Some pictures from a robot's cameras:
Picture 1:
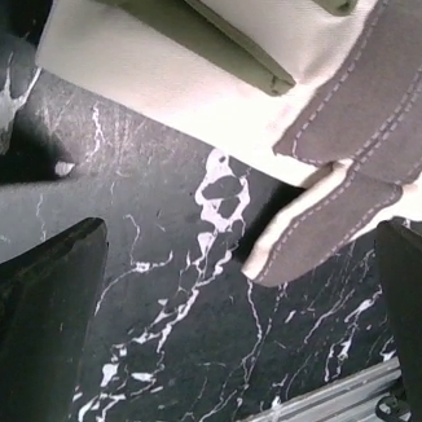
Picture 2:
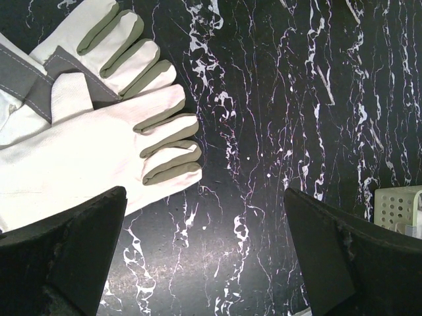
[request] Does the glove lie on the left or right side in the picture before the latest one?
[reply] right
